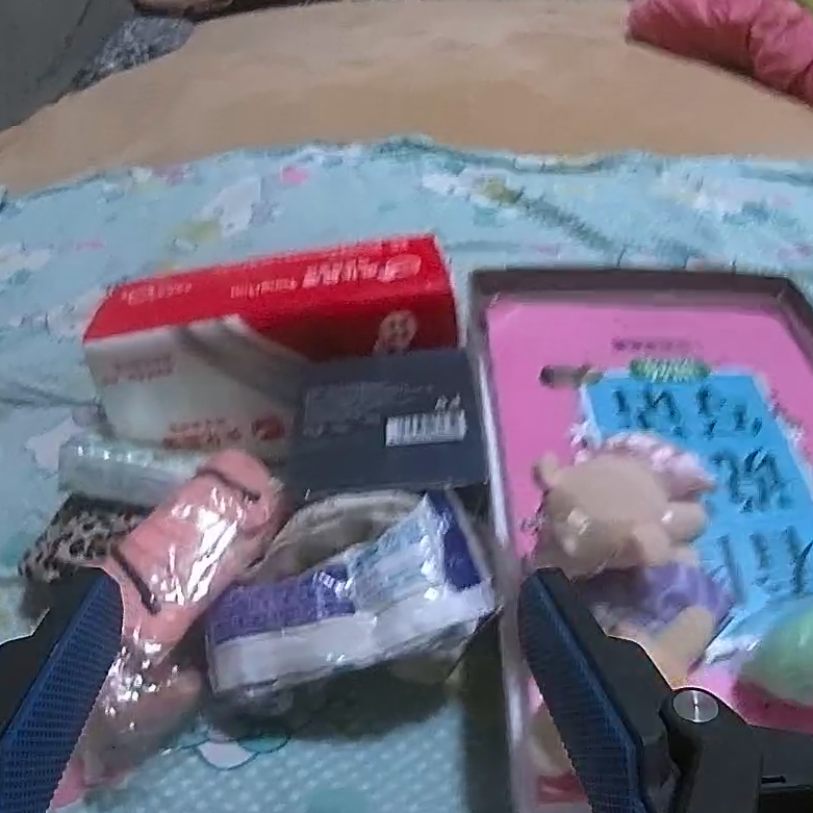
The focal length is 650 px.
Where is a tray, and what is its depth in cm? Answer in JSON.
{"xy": [565, 320], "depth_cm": 36.2}
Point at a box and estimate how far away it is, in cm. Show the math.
Location: (195, 357)
Edges: (97, 389), (457, 325)
Apparent size = √((457 - 97)² + (389 - 325)²) = 366 px
True size ≈ 17.0 cm
Distance from the camera = focal length × true size / apparent size = 650 × 17.0 / 366 = 30.2 cm
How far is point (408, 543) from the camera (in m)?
0.210
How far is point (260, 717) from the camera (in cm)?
22.0
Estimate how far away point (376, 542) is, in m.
0.218
